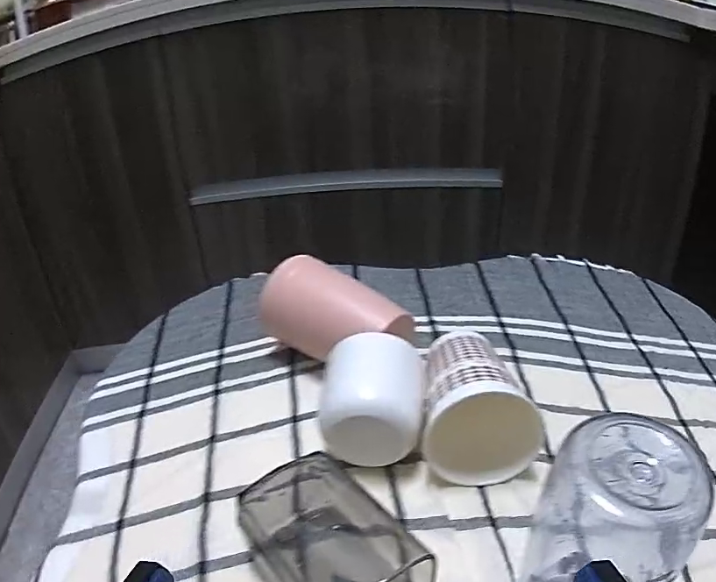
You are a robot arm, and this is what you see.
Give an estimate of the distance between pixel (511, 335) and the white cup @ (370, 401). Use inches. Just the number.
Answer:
7.5
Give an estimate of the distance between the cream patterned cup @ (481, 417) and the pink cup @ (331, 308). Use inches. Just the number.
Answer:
5.7
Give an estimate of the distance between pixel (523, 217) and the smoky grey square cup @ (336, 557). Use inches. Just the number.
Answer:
36.4
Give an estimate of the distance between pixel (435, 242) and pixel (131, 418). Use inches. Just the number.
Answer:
30.7
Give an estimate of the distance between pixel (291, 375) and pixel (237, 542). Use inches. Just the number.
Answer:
6.1
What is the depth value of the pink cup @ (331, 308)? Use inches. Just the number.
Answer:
15.4
